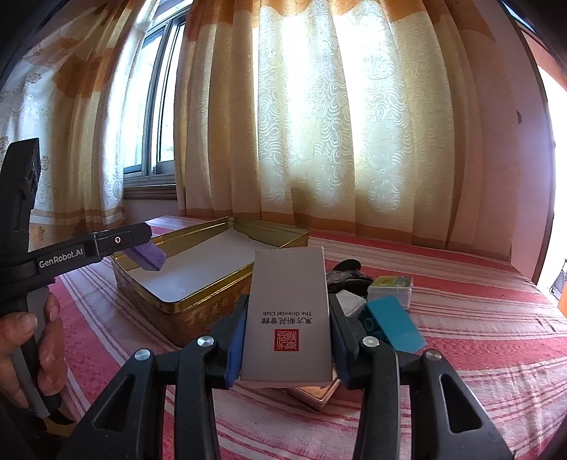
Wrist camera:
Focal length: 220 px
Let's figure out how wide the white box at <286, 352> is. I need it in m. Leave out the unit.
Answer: 0.039
